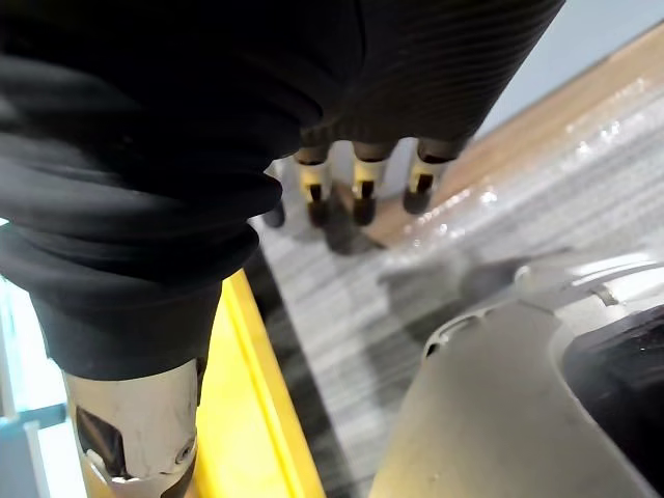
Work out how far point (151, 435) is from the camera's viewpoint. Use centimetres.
7.6

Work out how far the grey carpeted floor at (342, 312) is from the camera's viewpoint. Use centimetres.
63.7

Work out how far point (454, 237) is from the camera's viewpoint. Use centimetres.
55.5

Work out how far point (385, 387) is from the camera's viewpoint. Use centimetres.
59.2

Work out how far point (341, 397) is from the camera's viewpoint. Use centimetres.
62.5

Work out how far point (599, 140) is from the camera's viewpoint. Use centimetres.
47.6

